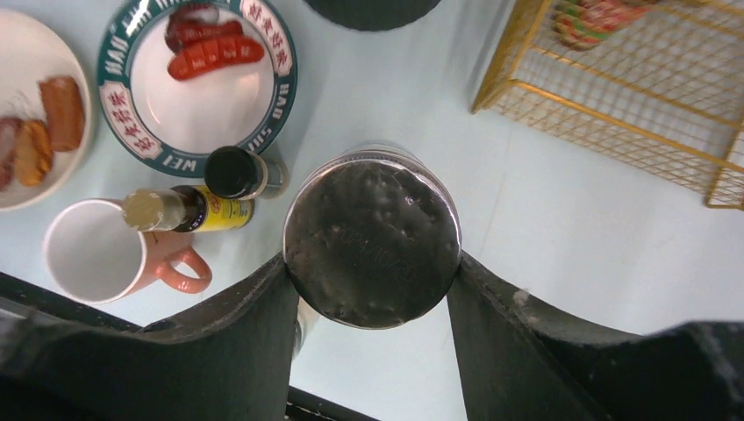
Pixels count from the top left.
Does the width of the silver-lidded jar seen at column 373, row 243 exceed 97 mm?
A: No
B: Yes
A
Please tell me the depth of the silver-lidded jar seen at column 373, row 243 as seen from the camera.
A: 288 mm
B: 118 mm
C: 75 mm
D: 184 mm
B
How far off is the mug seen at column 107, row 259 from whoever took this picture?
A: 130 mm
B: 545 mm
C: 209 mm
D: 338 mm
D
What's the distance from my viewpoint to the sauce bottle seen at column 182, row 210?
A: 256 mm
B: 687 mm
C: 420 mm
A
